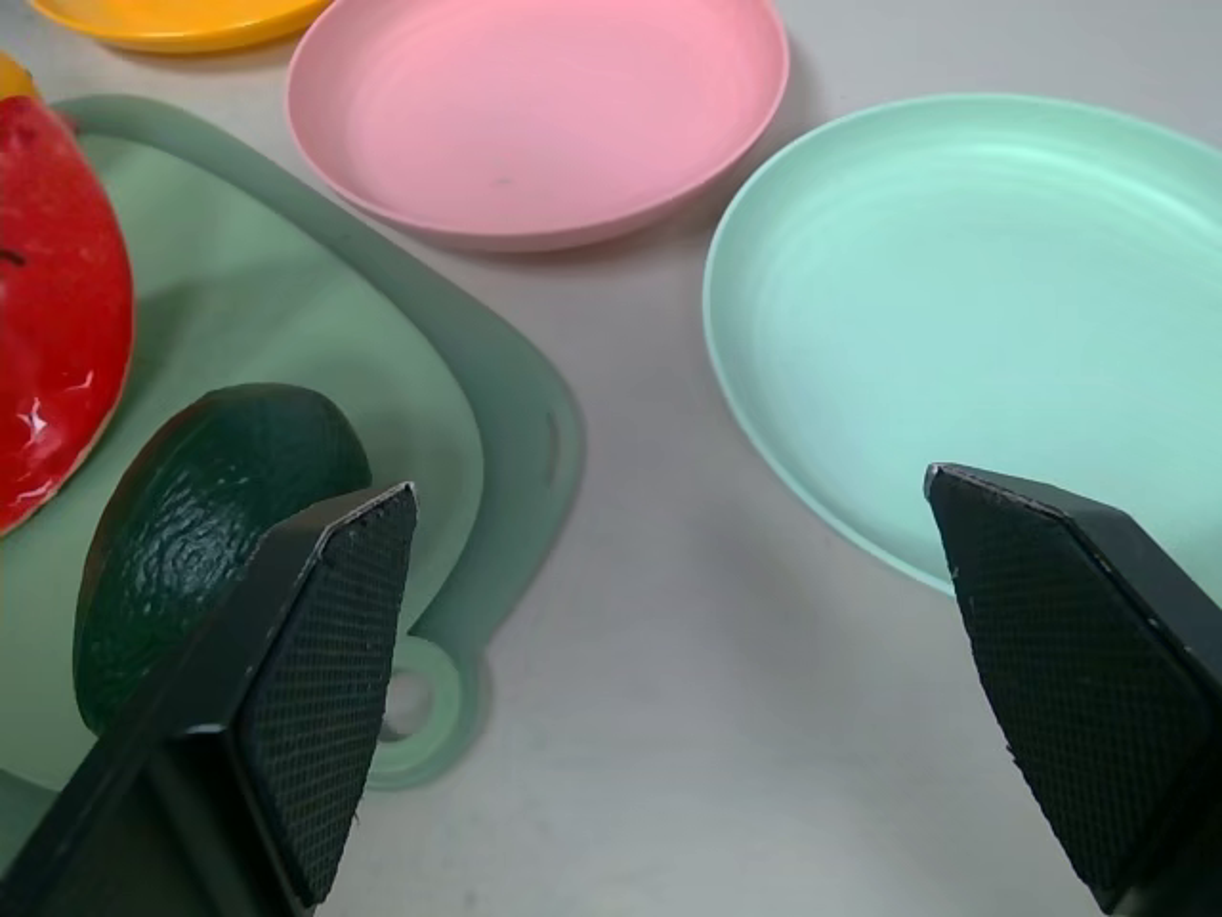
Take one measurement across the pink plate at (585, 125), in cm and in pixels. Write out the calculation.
Physical span ≈ 17.4 cm
Opposite edges: (291, 125), (766, 125)
Apparent span = 766 − 291 = 475 px
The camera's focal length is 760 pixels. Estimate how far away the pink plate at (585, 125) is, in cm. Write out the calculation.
Distance from the camera = focal length × physical span ÷ apparent span = 760 × 17.4 ÷ 475 = 27.8 cm
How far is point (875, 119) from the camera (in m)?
0.249
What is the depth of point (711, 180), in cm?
24.3
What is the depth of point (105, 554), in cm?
15.2
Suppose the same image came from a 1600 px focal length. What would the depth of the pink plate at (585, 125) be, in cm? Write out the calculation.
Distance from the camera = focal length × physical span ÷ apparent span = 1600 × 17.4 ÷ 475 = 58.6 cm
